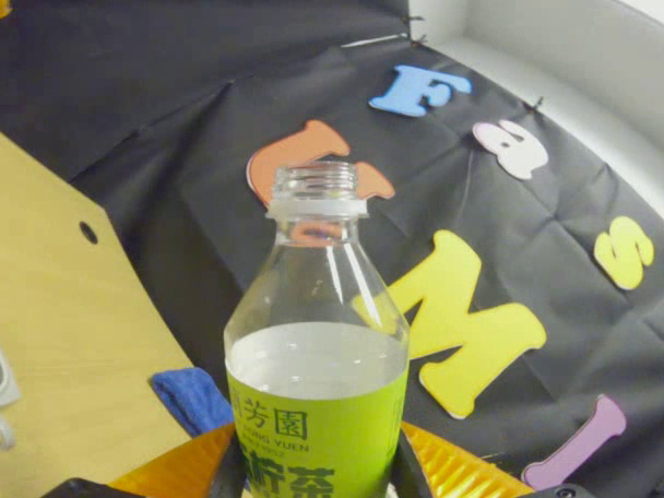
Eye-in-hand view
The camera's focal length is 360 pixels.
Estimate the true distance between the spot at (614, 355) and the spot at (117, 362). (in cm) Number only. 100.6
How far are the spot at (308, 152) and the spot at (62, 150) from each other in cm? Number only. 69.0
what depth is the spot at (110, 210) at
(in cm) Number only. 79.4
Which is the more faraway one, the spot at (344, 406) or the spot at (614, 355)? spot at (614, 355)
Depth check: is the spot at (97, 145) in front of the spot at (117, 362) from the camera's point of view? no
